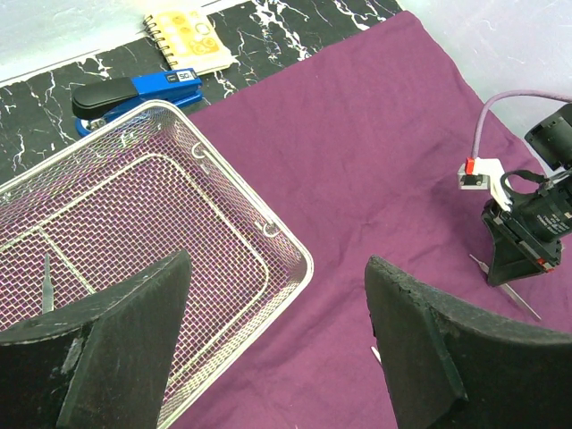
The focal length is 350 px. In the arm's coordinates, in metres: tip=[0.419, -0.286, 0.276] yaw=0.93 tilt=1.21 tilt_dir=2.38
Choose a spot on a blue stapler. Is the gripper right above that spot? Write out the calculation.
Blue stapler: pixel (102, 102)
Where the gripper would land: (206, 303)
Error right in the image ≈ -0.127 m
Error up in the image ≈ 0.194 m
Image right, in the arm's axes = (cos(yaw), sin(yaw)) = (cos(0.93), sin(0.93)) = (0.598, 0.802)
Image up, in the arm's axes = (-sin(yaw), cos(yaw)) = (-0.802, 0.598)
Move = error right × image right + error up × image up = -0.127 × (0.598, 0.802) + 0.194 × (-0.802, 0.598) = (-0.232, 0.014) m
New position = tip + move = (0.419, -0.286) + (-0.232, 0.014) = (0.187, -0.272) m
Length of the move = √((-0.232)² + 0.014²) = 0.232 m
Lined up (within 0.02 m)? 0.232 ≥ 0.02, so no
